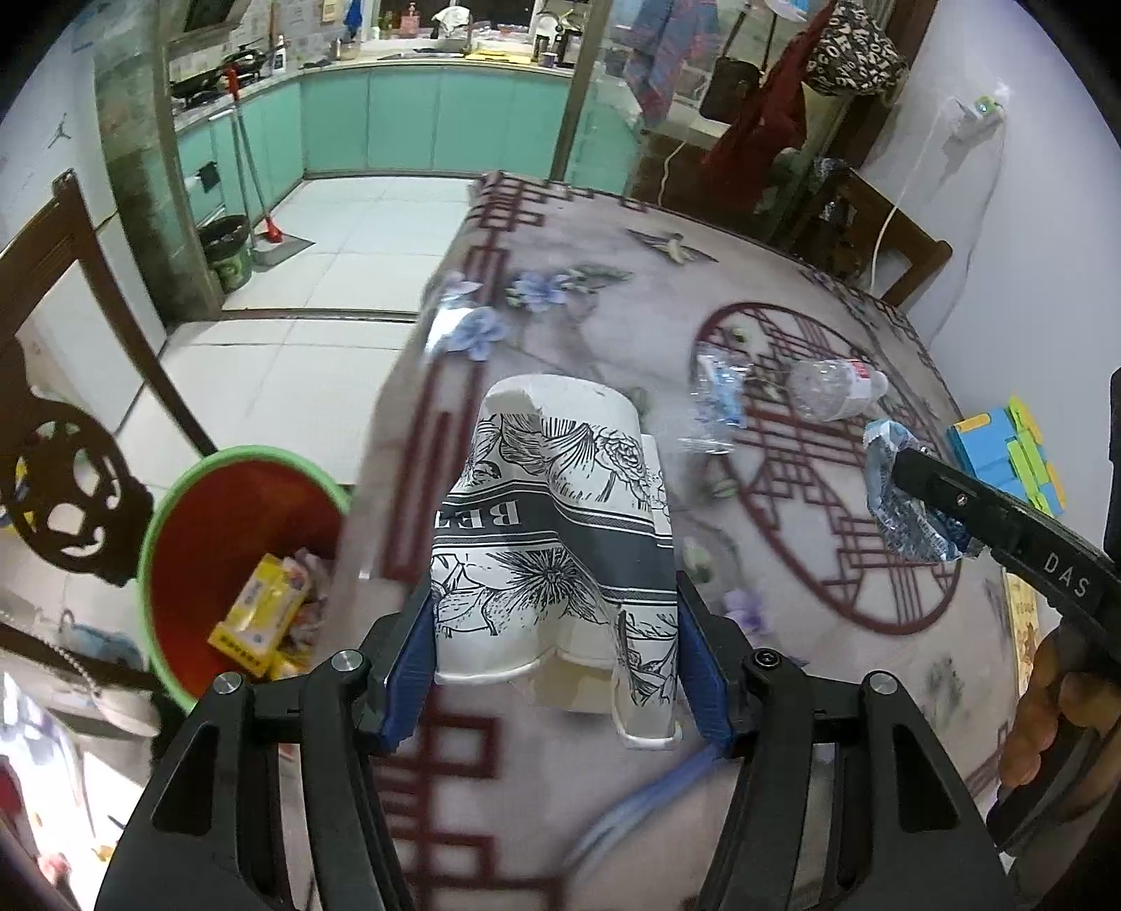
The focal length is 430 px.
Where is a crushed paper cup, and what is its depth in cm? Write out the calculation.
Position in the image: (554, 583)
Endpoints: (431, 565), (673, 559)
Span in the image = √((673 - 431)² + (565 - 559)²) = 242 px
Physical span ≈ 5.7 cm
Depth = focal length · physical span / span in the image = 430 · 5.7 / 242 = 10.1 cm
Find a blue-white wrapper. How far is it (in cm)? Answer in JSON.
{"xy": [920, 532], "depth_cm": 13.1}
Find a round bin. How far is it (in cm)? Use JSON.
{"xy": [243, 504], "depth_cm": 35.2}
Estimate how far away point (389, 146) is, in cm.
186.3
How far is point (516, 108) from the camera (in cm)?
174.9
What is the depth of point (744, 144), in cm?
74.8
